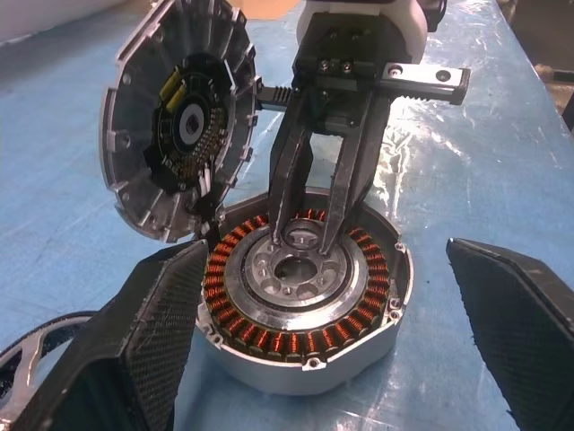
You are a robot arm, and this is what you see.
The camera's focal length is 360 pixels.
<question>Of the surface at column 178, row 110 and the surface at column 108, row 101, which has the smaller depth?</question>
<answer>the surface at column 108, row 101</answer>
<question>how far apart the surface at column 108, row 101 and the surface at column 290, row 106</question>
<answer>around 9.3 centimetres</answer>
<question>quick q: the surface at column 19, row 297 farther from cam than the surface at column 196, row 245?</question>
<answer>yes</answer>
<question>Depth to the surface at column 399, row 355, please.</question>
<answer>around 14.7 centimetres</answer>
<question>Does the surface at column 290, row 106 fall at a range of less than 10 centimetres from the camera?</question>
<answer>no</answer>
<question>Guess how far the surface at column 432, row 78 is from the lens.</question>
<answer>around 13.9 centimetres</answer>
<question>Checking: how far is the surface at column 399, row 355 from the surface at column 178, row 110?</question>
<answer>around 13.0 centimetres</answer>
